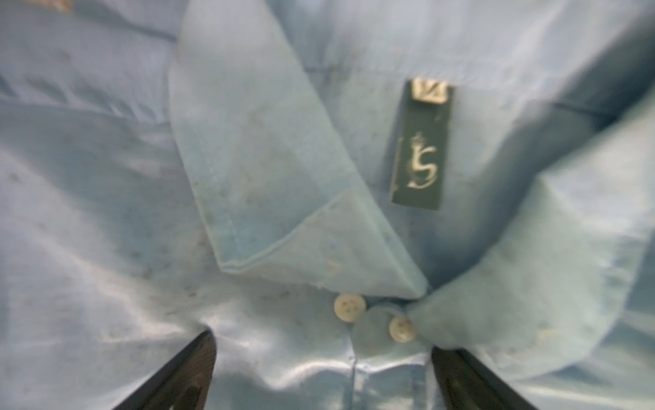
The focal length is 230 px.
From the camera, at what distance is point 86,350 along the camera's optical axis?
3.43 inches

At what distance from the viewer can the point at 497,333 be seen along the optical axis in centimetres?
7.2

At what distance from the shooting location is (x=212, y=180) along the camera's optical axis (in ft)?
0.262

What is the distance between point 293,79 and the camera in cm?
7.4

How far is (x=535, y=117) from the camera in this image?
7.3 centimetres

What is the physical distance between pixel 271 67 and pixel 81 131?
0.065 metres

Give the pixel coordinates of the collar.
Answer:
(270,170)

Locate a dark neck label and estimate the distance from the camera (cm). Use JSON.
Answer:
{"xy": [421, 149], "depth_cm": 7.7}

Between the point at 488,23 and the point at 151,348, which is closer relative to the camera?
the point at 488,23

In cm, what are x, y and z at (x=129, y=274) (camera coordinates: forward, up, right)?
(8.1, -2.1, -6.8)

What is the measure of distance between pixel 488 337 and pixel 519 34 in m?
0.086

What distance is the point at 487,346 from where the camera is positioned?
2.90 inches

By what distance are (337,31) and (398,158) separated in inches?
1.67

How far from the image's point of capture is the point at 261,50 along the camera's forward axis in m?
0.073

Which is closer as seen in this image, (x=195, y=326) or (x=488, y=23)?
(x=488, y=23)

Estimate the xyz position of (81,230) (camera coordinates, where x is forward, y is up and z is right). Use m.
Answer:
(0.075, -0.006, -0.079)

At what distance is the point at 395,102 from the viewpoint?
7.6 centimetres

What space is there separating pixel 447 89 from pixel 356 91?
29mm
